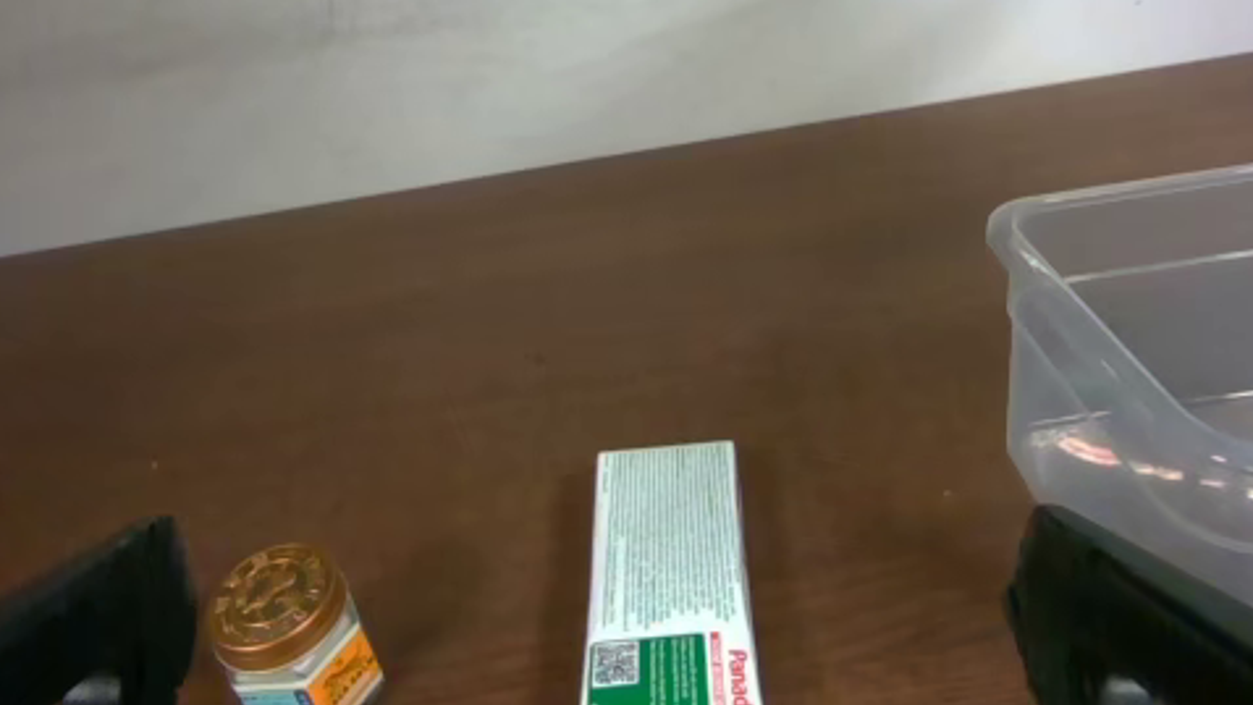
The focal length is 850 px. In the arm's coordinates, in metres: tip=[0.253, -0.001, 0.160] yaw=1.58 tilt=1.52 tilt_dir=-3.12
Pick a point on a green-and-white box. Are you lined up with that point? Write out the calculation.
Green-and-white box: pixel (669, 638)
Spot straight below the gripper: below the picture
Gap right in the picture ≈ -0.002 m
Gap up in the picture ≈ 0.093 m
Picture right, in the arm's axes = (cos(yaw), sin(yaw)) = (cos(1.58), sin(1.58)) = (-0.009, 1.000)
Picture up, in the arm's axes = (-sin(yaw), cos(yaw)) = (-1.000, -0.009)
Move = gap right × picture right + gap up × picture up = -0.002 × (-0.009, 1.000) + 0.093 × (-1.000, -0.009) = (-0.093, -0.003) m
Target = tip + move = (0.253, -0.001) + (-0.093, -0.003) = (0.160, -0.004) m
Distance to move = √((-0.093)² + (-0.003)²) = 0.093 m
Lined up (within 0.02 m)? 0.093 ≥ 0.02, so no
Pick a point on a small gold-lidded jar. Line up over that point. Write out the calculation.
Small gold-lidded jar: pixel (289, 643)
Spot straight below the gripper: below the picture
Gap right in the picture ≈ -0.108 m
Gap up in the picture ≈ 0.087 m
Picture right, in the arm's axes = (cos(yaw), sin(yaw)) = (cos(1.58), sin(1.58)) = (-0.009, 1.000)
Picture up, in the arm's axes = (-sin(yaw), cos(yaw)) = (-1.000, -0.009)
Move = gap right × picture right + gap up × picture up = -0.108 × (-0.009, 1.000) + 0.087 × (-1.000, -0.009) = (-0.086, -0.109) m
Target = tip + move = (0.253, -0.001) + (-0.086, -0.109) = (0.167, -0.110) m
Distance to move = √((-0.086)² + (-0.109)²) = 0.139 m
Lined up before the move (within 0.02 m)? 0.139 ≥ 0.02, so no
